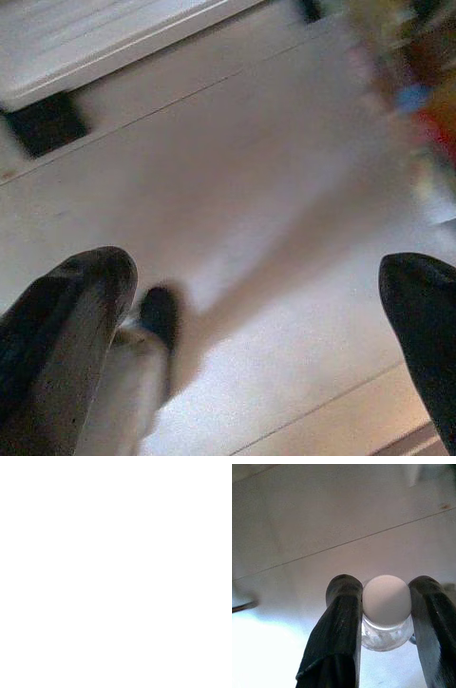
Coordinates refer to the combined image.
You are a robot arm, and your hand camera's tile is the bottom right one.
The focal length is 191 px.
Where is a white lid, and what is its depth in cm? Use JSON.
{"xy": [386, 609], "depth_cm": 8.9}
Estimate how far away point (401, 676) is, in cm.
70.1
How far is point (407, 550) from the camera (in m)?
0.648
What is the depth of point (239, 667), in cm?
84.7
